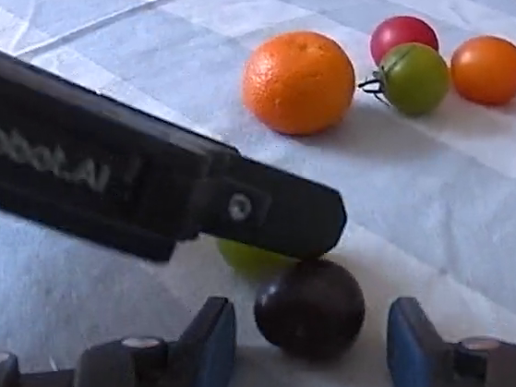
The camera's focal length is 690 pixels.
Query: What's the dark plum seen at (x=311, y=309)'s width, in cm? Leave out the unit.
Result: 2.3
